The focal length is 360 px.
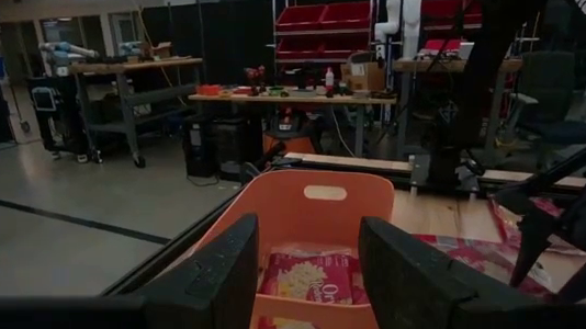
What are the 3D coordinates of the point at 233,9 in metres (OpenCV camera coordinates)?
(-0.675, -1.742, 3.981)

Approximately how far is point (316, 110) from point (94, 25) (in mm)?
3737

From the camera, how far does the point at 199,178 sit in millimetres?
3066

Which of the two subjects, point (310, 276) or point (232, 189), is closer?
point (310, 276)

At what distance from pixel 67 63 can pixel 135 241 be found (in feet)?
8.516

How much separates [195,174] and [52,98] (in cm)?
180.0

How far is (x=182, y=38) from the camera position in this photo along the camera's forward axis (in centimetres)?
437.2

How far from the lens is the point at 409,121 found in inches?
98.73

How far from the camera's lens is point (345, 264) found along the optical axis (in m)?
0.472

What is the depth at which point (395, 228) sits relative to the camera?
0.309 feet

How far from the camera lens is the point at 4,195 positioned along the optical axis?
108.41 inches

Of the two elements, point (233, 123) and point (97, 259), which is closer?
point (97, 259)

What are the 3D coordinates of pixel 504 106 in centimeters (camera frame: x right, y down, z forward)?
(149.1, -40.7, 254.6)

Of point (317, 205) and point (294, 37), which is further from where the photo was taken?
point (294, 37)

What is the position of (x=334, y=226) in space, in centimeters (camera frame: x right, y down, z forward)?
(5.8, 8.8, 50.5)

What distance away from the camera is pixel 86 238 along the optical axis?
211.7cm

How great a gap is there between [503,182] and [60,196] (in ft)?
9.937

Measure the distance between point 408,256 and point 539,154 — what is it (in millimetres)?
3013

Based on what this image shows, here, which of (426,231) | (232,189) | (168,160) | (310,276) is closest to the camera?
(310,276)

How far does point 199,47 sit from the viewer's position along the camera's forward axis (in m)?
4.253

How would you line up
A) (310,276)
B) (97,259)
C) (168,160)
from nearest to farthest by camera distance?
1. (310,276)
2. (97,259)
3. (168,160)

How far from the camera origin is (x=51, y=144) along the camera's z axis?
144.24 inches

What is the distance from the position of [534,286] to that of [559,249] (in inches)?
4.71
